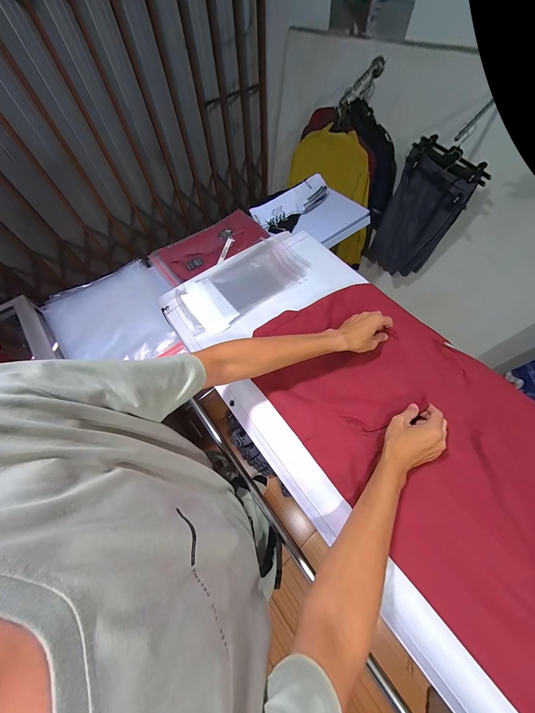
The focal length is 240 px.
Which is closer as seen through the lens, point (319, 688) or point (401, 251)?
point (319, 688)

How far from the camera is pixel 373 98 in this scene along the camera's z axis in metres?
1.086

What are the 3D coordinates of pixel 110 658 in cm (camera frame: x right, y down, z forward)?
(-8.7, 16.8, 13.3)

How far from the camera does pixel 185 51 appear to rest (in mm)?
1032

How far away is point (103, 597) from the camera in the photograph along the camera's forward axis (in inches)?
5.74

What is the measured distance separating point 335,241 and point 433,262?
812mm

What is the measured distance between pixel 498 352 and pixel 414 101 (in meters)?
1.323

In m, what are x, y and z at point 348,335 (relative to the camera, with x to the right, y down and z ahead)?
(0.161, -0.041, 0.475)

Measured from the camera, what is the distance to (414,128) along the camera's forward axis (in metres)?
1.105

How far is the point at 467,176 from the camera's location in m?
0.877

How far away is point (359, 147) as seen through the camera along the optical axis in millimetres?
1043

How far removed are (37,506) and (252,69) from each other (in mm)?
1948

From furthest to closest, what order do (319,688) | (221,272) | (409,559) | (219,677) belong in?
(221,272)
(409,559)
(319,688)
(219,677)

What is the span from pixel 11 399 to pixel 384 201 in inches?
61.63

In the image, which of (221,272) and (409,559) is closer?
(409,559)

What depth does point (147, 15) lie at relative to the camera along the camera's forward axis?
83.3 cm

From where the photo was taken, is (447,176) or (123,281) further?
(447,176)

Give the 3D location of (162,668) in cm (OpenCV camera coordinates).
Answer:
(-6.5, 19.4, 14.9)

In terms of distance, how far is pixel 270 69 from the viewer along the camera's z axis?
47.92 inches

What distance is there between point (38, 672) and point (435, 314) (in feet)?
6.029

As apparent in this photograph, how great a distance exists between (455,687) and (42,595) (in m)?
0.534

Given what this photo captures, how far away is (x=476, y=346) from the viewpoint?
1400 mm

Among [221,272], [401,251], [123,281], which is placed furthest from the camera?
[401,251]
